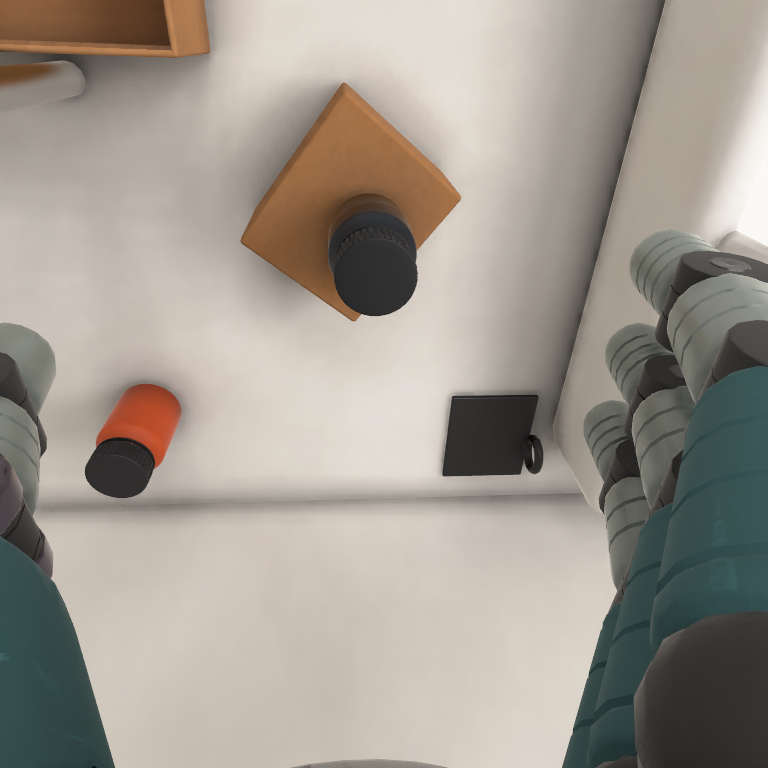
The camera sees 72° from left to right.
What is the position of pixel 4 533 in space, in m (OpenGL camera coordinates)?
(-0.084, -0.033, -0.117)

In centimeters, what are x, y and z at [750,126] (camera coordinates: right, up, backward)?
(22.8, 16.1, -32.9)

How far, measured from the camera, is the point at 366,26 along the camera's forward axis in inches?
15.80

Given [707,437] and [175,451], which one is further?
[175,451]

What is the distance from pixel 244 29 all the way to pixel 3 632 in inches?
17.23

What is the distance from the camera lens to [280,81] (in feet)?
1.369

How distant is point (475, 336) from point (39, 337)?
42.9 cm

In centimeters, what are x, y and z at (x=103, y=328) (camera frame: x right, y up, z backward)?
(-27.7, 5.5, -52.2)

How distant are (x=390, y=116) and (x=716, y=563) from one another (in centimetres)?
44.5

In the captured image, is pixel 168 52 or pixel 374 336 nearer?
pixel 168 52

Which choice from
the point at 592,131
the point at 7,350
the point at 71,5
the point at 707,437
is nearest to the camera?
the point at 707,437

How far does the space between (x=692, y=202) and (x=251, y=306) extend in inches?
14.99

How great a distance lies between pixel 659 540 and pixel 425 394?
1.563 feet

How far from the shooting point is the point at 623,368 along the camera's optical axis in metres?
0.193

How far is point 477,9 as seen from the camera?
0.400 metres

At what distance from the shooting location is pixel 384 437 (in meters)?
0.623

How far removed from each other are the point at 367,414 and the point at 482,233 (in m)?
0.234

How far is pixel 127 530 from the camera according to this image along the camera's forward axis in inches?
24.45

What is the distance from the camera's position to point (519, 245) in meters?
0.505

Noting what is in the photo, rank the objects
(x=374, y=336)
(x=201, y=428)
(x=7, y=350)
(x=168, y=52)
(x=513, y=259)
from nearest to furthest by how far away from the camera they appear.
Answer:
(x=7, y=350)
(x=168, y=52)
(x=513, y=259)
(x=374, y=336)
(x=201, y=428)

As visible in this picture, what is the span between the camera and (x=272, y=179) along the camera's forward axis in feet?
1.499

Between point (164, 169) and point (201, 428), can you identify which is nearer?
point (164, 169)

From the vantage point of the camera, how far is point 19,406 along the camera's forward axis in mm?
156
